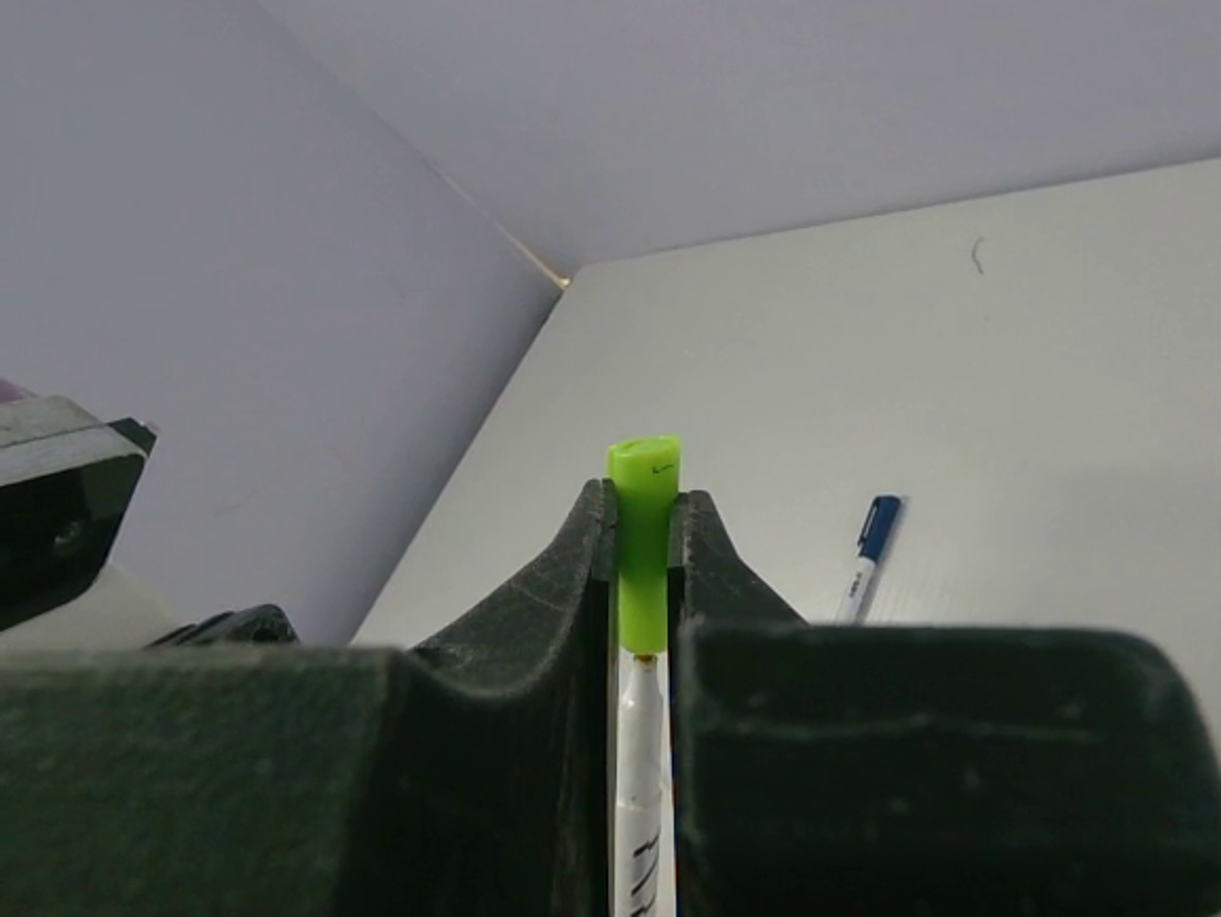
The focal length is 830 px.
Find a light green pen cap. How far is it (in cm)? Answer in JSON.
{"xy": [643, 529], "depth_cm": 14.2}
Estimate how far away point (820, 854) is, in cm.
2.9
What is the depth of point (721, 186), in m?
0.708
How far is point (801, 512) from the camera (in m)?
0.518
